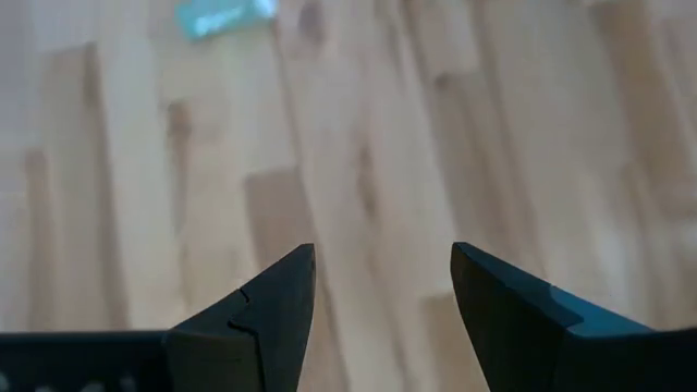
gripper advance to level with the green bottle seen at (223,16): 6.7 in.
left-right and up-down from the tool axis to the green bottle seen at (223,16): Left 4.0 in, up 3.4 in.
